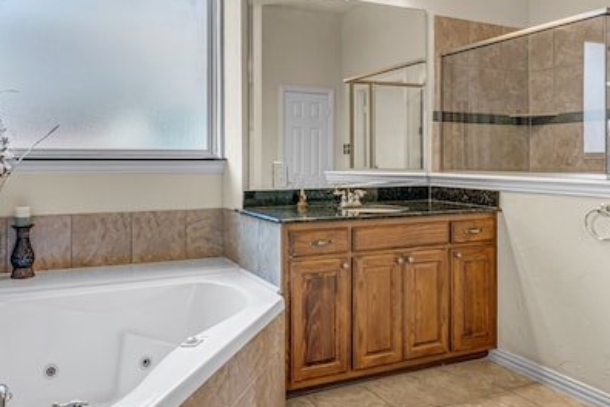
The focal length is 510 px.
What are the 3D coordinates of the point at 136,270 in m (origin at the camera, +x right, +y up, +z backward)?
(-0.85, -0.33, -2.50)

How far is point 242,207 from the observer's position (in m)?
2.73

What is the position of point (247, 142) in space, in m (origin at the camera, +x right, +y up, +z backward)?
(-0.32, 0.33, -2.73)

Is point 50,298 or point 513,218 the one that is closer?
point 50,298

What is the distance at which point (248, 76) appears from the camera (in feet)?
8.86

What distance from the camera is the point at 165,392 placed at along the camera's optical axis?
4.11 ft

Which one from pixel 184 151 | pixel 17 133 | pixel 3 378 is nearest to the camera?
pixel 3 378

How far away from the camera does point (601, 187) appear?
2.43m

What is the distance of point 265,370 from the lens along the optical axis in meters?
2.01

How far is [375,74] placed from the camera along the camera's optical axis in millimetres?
3162

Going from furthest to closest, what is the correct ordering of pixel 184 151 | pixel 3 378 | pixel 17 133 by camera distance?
1. pixel 184 151
2. pixel 17 133
3. pixel 3 378

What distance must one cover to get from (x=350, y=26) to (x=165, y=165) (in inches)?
53.9

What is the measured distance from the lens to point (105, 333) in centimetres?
214

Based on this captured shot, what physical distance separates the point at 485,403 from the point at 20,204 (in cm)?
235

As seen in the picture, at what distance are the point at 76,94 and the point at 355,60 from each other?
161cm

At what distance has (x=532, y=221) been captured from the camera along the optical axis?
2.77 m

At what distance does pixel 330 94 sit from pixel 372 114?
0.32 m

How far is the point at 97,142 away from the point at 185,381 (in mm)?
1665

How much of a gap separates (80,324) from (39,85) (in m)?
1.21

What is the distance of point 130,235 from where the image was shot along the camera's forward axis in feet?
8.54

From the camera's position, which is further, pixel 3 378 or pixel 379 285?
pixel 379 285

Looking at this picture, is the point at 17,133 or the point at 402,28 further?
the point at 402,28

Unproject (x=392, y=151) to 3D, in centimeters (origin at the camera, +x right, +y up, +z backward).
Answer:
(53, 33, -326)
